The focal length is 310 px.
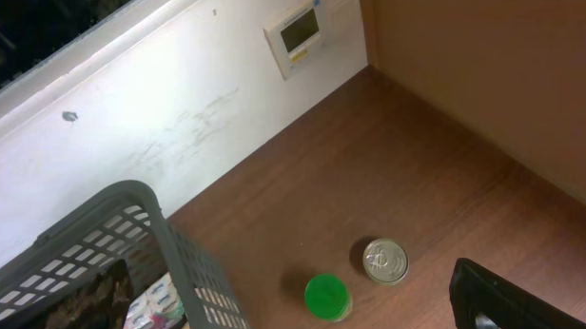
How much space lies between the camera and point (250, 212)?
679mm

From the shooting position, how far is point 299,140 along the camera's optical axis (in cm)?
74.1

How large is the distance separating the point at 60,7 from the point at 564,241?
66.92 inches

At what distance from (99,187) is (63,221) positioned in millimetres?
142

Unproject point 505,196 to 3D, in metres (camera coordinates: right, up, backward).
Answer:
(0.384, -0.058, -0.552)

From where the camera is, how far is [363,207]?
2.017 feet

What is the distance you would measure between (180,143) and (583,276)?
0.715m

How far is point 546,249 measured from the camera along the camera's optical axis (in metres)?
0.496

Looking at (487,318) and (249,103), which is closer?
(487,318)

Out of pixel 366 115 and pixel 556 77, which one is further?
pixel 366 115

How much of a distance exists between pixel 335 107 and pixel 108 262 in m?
0.568

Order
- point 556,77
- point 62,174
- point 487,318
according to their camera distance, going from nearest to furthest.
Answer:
point 487,318 → point 556,77 → point 62,174

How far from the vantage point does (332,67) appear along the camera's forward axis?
2.373 ft

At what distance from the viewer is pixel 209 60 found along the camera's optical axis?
0.537m

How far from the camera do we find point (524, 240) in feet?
1.675

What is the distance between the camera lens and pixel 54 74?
430 mm

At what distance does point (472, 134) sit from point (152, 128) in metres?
0.626

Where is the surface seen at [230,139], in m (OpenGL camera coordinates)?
(-0.138, 0.056, -0.687)

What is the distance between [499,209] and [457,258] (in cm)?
12.0

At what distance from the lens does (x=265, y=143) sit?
2.503ft

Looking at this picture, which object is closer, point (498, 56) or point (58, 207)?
point (498, 56)

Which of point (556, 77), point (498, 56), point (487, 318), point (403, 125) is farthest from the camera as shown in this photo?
point (403, 125)

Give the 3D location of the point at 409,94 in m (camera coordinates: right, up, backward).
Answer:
(0.273, 0.163, -0.718)
